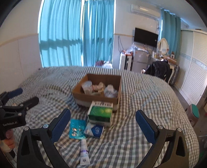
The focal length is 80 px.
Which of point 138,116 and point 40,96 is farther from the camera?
point 40,96

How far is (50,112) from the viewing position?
28.5 centimetres

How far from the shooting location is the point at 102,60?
2.429 m

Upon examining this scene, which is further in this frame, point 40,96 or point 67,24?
point 67,24

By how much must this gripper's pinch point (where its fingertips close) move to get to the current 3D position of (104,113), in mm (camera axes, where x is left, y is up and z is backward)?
(-2, -61, -156)

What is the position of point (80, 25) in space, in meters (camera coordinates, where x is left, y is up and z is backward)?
(0.643, 1.740, -1.690)

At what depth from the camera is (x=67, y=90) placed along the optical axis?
19.15 inches

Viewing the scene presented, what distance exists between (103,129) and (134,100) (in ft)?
0.798

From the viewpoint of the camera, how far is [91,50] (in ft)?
7.336

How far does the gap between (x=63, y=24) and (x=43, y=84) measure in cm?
132.3

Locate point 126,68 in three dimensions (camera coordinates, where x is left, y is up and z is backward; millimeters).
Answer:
(-583, 467, -1892)

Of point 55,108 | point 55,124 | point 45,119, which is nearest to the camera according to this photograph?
point 55,124

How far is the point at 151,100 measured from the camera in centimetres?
37.9

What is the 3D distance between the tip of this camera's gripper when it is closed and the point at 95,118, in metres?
0.181

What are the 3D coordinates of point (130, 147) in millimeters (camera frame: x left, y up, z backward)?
(-82, -184, -181)

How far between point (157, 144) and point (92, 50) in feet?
8.253

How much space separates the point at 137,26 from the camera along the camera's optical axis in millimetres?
1579

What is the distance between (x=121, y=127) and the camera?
28.4cm

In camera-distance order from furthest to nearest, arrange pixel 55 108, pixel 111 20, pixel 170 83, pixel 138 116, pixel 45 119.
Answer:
pixel 170 83 → pixel 111 20 → pixel 55 108 → pixel 45 119 → pixel 138 116

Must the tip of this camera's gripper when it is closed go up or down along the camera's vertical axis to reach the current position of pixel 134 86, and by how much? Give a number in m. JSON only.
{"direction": "up", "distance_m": 0.037}

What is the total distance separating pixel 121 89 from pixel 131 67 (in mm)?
1597

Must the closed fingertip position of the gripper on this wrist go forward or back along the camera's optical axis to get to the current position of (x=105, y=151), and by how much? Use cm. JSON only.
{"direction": "forward", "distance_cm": 5.9}

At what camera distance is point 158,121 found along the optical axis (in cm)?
25.6

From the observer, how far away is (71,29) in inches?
52.04

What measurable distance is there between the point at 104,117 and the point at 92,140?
0.104m

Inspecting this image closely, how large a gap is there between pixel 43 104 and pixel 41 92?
0.554ft

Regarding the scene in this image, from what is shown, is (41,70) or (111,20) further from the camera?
(111,20)
